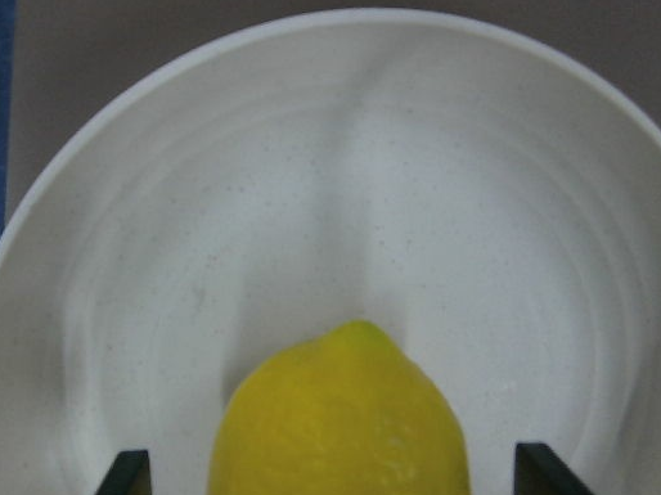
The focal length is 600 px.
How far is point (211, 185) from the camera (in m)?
0.157
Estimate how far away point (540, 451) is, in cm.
13.6
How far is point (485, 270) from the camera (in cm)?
16.8
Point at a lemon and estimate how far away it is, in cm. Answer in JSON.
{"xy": [340, 451], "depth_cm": 11.8}
